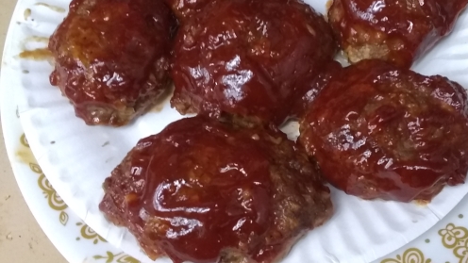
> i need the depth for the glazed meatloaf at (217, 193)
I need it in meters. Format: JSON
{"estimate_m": 0.390}
